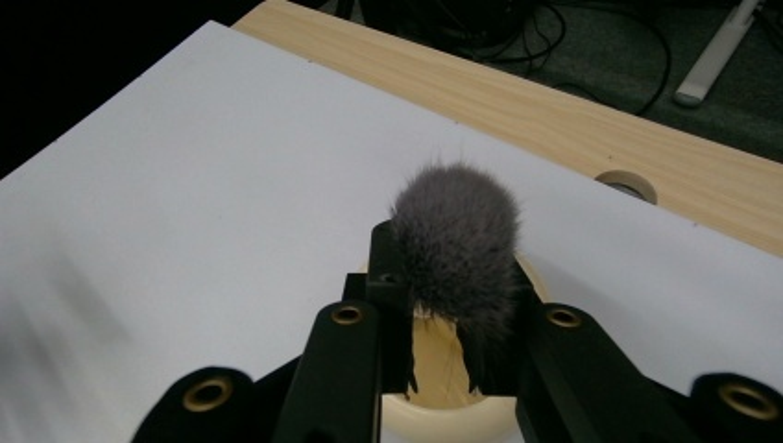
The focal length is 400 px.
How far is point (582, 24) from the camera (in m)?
1.385
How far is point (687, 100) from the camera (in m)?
1.122
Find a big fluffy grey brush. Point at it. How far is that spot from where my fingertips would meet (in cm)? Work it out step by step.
Where the fingertips would meet: at (422, 244), depth ≈ 11.2 cm
Big fluffy grey brush: at (479, 226), depth ≈ 8.3 cm
Forward = object depth − fingertip depth = 8.3 − 11.2 = -2.9 cm
Right of the fingertips ≈ 0.9 cm
Down from the fingertips ≈ -0.6 cm
Distance = √(forward² + right² + down²) = √((-2.9)² + 0.9² + (-0.6)²) = 3.1 cm
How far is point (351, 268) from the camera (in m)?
0.313
